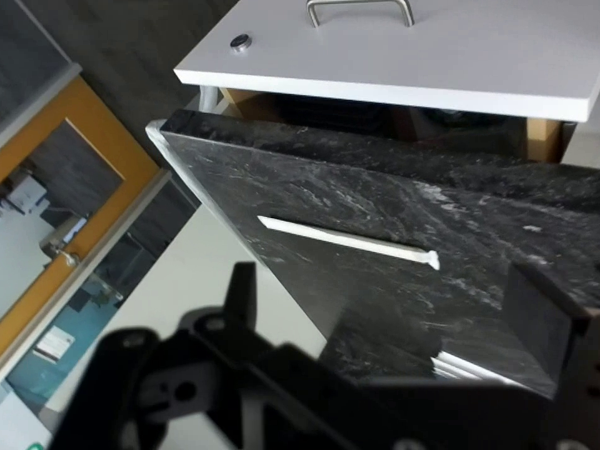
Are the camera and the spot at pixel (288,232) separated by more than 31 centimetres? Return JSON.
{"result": true}
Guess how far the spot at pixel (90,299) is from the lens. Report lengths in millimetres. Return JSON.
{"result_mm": 2863}
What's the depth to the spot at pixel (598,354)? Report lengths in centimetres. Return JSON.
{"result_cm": 9.6}
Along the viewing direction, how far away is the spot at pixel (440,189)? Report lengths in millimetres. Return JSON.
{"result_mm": 353}
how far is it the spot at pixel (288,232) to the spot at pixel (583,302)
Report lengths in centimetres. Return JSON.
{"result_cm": 34.2}
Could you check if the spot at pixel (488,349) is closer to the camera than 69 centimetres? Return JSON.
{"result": true}
